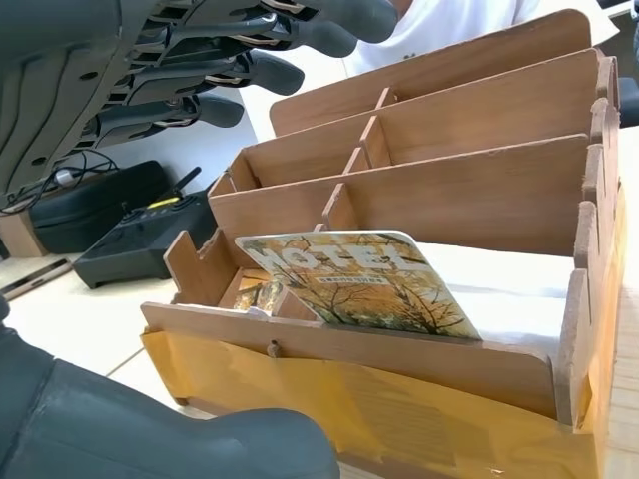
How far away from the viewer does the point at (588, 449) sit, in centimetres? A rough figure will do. 11 cm
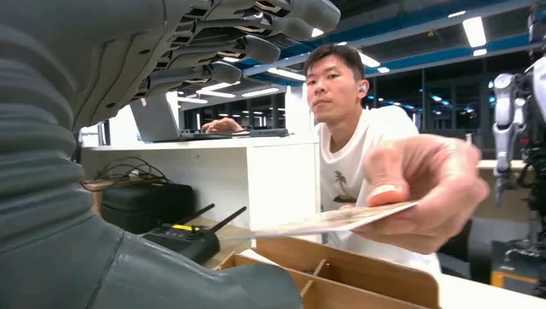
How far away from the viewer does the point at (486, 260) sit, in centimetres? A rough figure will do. 70 cm
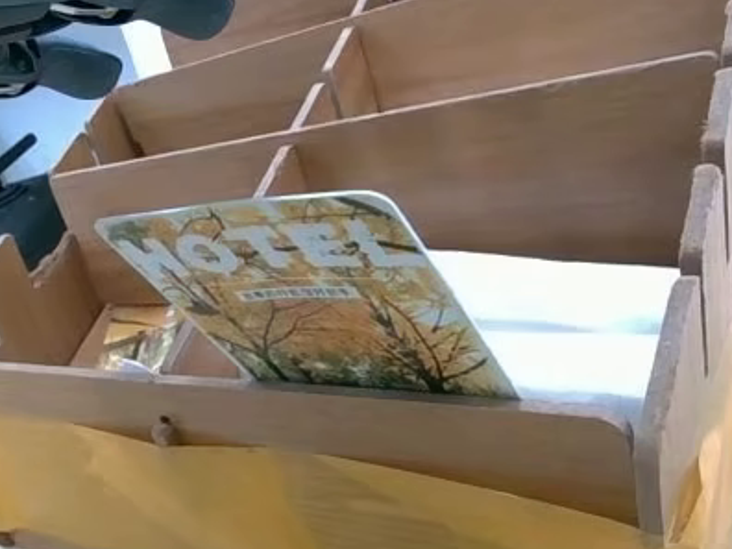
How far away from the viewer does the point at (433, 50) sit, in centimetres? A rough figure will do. 23 cm
